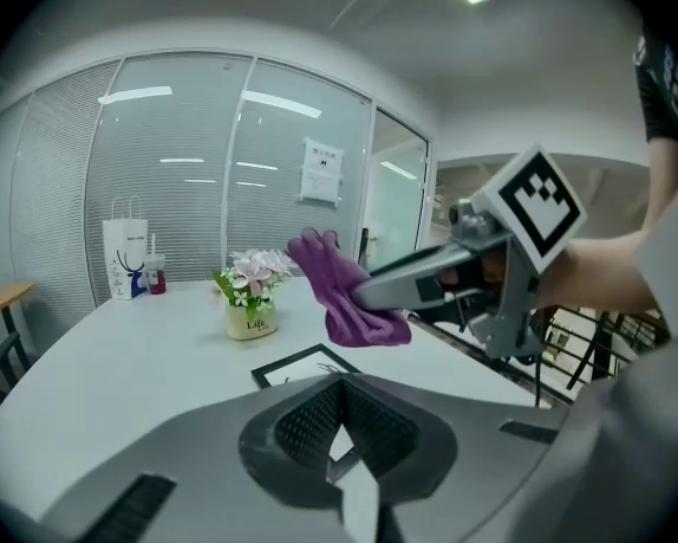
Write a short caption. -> A hand-held gripper holds up a purple cloth over a white table with a potted flower arrangement.
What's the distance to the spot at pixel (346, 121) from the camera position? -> 1307 mm
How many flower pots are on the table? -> There is one flower pot on the table.
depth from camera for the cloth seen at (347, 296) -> 157 mm
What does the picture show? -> A wide-angle view of a white table with flowers in a pot, a paper bag, a drink cup and a black-edged frame, as a gripper with a square black-and-white marker holds a purple cloth in front of glass partitions.
